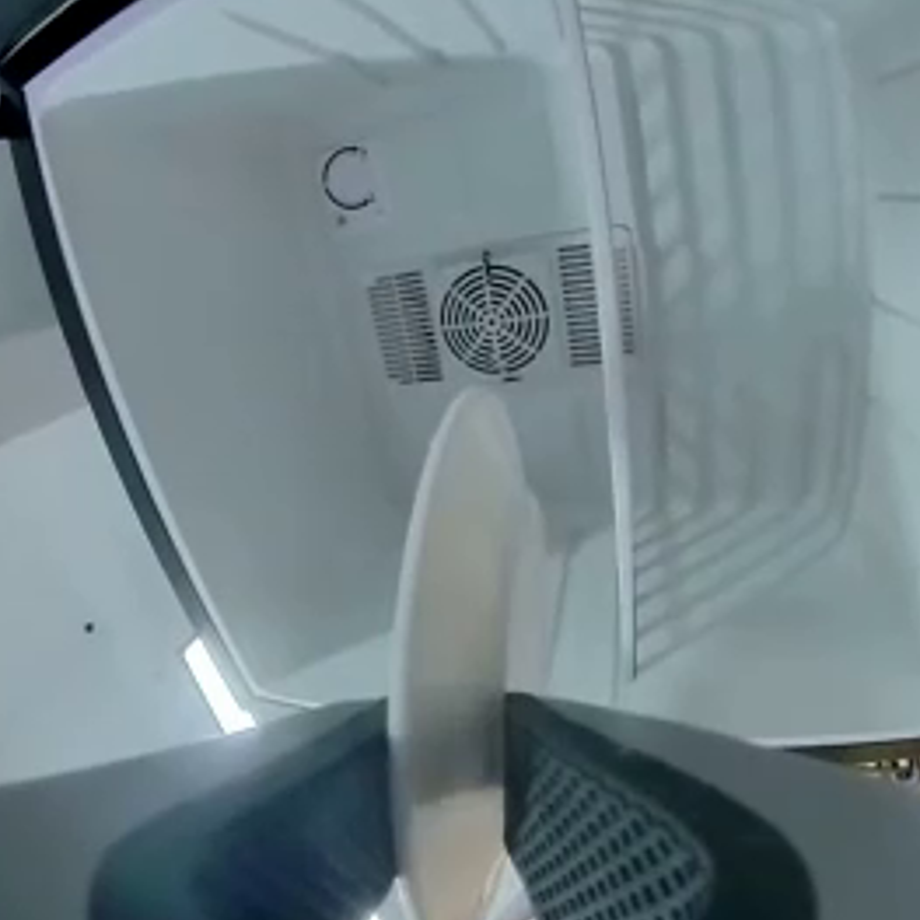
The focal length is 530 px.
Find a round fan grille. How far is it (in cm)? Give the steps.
Position in the image: (491, 309)
Edges: (455, 278), (534, 358)
Apparent size = sqrt((534 - 455)^2 + (358 - 278)^2) = 112 px
Physical size: about 8.0 cm
Distance from the camera = focal length * physical size / apparent size = 530 * 8.0 / 112 = 37.9 cm
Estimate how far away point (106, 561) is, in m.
2.486
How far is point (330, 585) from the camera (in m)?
0.377
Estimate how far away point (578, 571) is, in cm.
36.6
